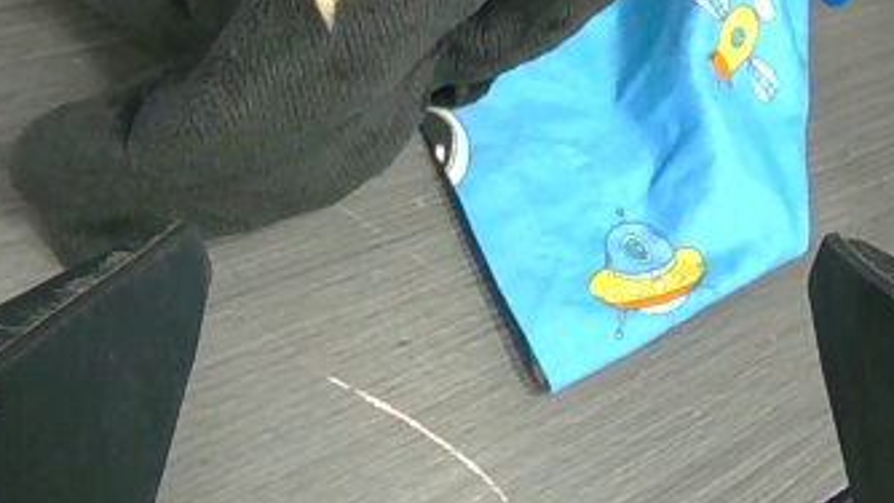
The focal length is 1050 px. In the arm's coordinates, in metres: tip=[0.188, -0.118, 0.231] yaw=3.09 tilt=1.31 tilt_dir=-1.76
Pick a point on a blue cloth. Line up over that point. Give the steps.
Blue cloth: at (622, 169)
Going straight down, the gripper lands at: (177, 415)
Gap right in the picture ≈ 0.167 m
Gap up in the picture ≈ 0.111 m
Picture right, in the arm's axes = (cos(yaw), sin(yaw)) = (cos(3.09), sin(3.09)) = (-0.999, 0.052)
Picture up, in the arm's axes = (-sin(yaw), cos(yaw)) = (-0.052, -0.999)
Move = gap right × picture right + gap up × picture up = 0.167 × (-0.999, 0.052) + 0.111 × (-0.052, -0.999) = (-0.173, -0.102) m
Goal = tip + move = (0.188, -0.118) + (-0.173, -0.102) = (0.015, -0.220) m
Length of the move = √((-0.173)² + (-0.102)²) = 0.201 m
Already lined up (within 0.02 m)? 0.201 ≥ 0.02, so no
